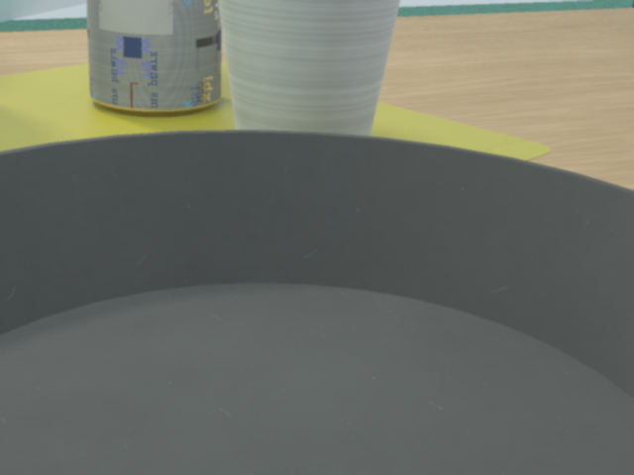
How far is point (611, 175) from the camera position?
1.490 ft

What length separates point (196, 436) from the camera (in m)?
0.24

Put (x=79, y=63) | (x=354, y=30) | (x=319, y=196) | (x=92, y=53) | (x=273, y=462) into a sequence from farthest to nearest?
(x=79, y=63), (x=92, y=53), (x=354, y=30), (x=319, y=196), (x=273, y=462)

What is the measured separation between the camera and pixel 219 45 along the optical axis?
517 millimetres

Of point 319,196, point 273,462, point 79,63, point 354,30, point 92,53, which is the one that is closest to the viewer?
point 273,462

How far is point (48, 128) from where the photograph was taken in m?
0.48

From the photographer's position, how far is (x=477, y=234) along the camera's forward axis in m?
0.31

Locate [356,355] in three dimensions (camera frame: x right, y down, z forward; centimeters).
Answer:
(1.0, 3.2, 27.9)

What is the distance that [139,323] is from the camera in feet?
0.96

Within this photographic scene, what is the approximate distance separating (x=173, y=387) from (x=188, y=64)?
0.27 meters

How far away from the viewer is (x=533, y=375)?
27.3 cm

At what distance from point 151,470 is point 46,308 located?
84 mm

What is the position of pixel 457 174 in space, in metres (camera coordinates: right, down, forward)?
(0.043, -0.019, 0.318)

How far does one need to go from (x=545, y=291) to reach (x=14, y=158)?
155mm

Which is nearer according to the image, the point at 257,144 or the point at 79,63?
the point at 257,144

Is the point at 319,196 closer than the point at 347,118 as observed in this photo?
Yes

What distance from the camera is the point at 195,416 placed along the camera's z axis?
247mm

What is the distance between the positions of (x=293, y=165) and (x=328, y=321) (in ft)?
0.18

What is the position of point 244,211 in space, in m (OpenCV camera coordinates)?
(-0.023, -0.008, 0.323)

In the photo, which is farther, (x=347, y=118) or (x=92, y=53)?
(x=92, y=53)

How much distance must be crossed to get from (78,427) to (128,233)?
84 millimetres

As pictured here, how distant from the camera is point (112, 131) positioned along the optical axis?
1.581 ft

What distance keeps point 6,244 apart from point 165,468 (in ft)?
0.31
